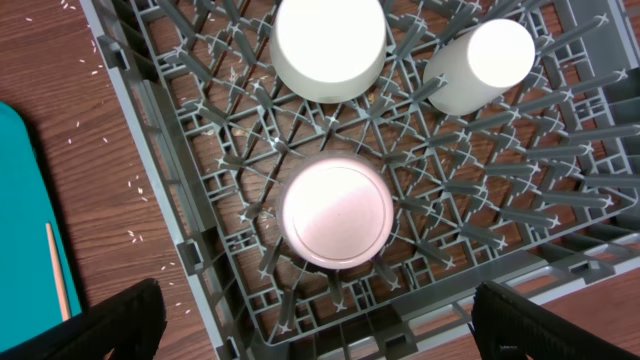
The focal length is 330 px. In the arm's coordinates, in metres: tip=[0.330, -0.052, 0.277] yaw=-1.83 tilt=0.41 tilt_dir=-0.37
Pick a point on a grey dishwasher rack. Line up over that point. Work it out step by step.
Grey dishwasher rack: at (200, 270)
Spot straight below the gripper: (307, 213)
Offset right in the image ≈ -0.095 m
Offset up in the image ≈ -0.051 m
Image right, in the arm's axes = (cos(yaw), sin(yaw)) = (cos(-1.83), sin(-1.83)) = (-0.256, -0.967)
Image up, in the arm's axes = (-sin(yaw), cos(yaw)) = (0.967, -0.256)
Move = offset right · image right + offset up · image up = -0.095 · (-0.256, -0.967) + (-0.051) · (0.967, -0.256) = (-0.025, 0.105) m
Target = tip + move = (0.330, -0.052) + (-0.025, 0.105) = (0.305, 0.053) m
Distance to move = √((-0.025)² + 0.105²) = 0.108 m
Lined up before moving (within 0.02 m)? 0.108 ≥ 0.02, so no
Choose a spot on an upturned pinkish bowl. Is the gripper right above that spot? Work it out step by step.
Upturned pinkish bowl: at (338, 212)
Spot straight below the gripper: (307, 213)
Offset right in the image ≈ 0.026 m
Offset up in the image ≈ 0.002 m
Image right, in the arm's axes = (cos(yaw), sin(yaw)) = (cos(-1.83), sin(-1.83)) = (-0.256, -0.967)
Image up, in the arm's axes = (-sin(yaw), cos(yaw)) = (0.967, -0.256)
Move = offset right · image right + offset up · image up = 0.026 · (-0.256, -0.967) + 0.002 · (0.967, -0.256) = (-0.005, -0.026) m
Target = tip + move = (0.330, -0.052) + (-0.005, -0.026) = (0.325, -0.078) m
Distance to move = √((-0.005)² + (-0.026)²) = 0.026 m
Lined up (within 0.02 m)? 0.026 ≥ 0.02, so no
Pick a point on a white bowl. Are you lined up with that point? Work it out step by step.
White bowl: at (330, 45)
Spot straight below the gripper: (307, 213)
Offset right in the image ≈ 0.019 m
Offset up in the image ≈ 0.147 m
Image right, in the arm's axes = (cos(yaw), sin(yaw)) = (cos(-1.83), sin(-1.83)) = (-0.256, -0.967)
Image up, in the arm's axes = (-sin(yaw), cos(yaw)) = (0.967, -0.256)
Move = offset right · image right + offset up · image up = 0.019 · (-0.256, -0.967) + 0.147 · (0.967, -0.256) = (0.137, -0.056) m
Target = tip + move = (0.330, -0.052) + (0.137, -0.056) = (0.467, -0.108) m
Distance to move = √(0.137² + (-0.056)²) = 0.148 m
Lined up (within 0.02 m)? 0.148 ≥ 0.02, so no
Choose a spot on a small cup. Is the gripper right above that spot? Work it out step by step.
Small cup: at (480, 61)
Spot straight below the gripper: (307, 213)
Offset right in the image ≈ 0.139 m
Offset up in the image ≈ 0.127 m
Image right, in the arm's axes = (cos(yaw), sin(yaw)) = (cos(-1.83), sin(-1.83)) = (-0.256, -0.967)
Image up, in the arm's axes = (-sin(yaw), cos(yaw)) = (0.967, -0.256)
Move = offset right · image right + offset up · image up = 0.139 · (-0.256, -0.967) + 0.127 · (0.967, -0.256) = (0.087, -0.167) m
Target = tip + move = (0.330, -0.052) + (0.087, -0.167) = (0.417, -0.219) m
Distance to move = √(0.087² + (-0.167)²) = 0.188 m
Lined up (within 0.02 m)? 0.188 ≥ 0.02, so no
